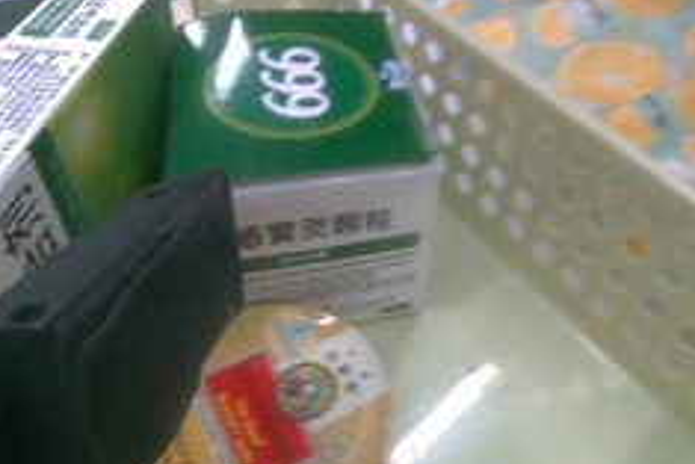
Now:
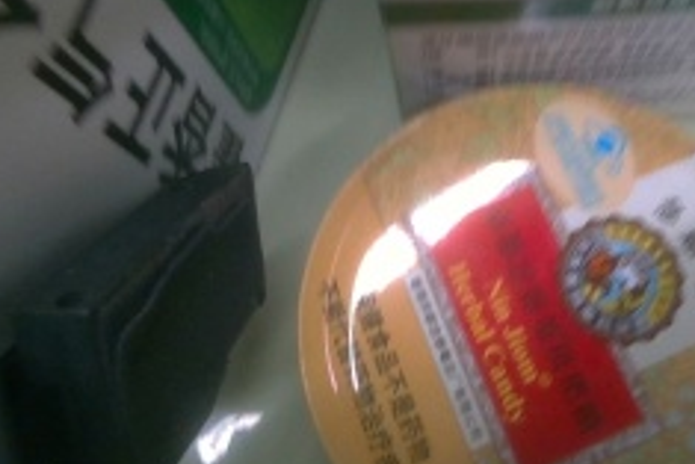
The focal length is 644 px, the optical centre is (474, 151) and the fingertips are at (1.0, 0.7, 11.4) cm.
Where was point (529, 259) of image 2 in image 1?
[259, 387]
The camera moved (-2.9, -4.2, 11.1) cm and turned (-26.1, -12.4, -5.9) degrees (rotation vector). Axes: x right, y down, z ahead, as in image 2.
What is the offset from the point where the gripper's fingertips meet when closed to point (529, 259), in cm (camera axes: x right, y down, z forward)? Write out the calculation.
Match in image 1: (259, 387)
Lens distortion: small
Without the rotation = (259, 387) rotated by (26.1, 12.4, 5.9) degrees = (408, 65)
Parallax in y = 65 - 259 = -194 px
Pixels from centre = 65 - 151 = -86 px
Depth = (focal length * move down - pixels from centre * move ahead) / parallax = (644 * (-4.2) - (-86) * 11.1) / (-194) = (-2704.8 - (-954.6)) / (-194) = -1750.2 / (-194) = 9.0 cm
Right of the camera = (x - centre x) * depth / focal length = (529 - 474) * 9.0 / 644 = 0.8 cm
Down from the camera = (y - centre y) * depth / focal length = (259 - 151) * 9.0 / 644 = 1.5 cm
Offset = (right, down, depth) - fingertips = (0.8, 1.5, 9.0) - (1.0, 0.7, 11.4) = (-0.2, 0.8, -2.4) cm
Between the fingers? maybe
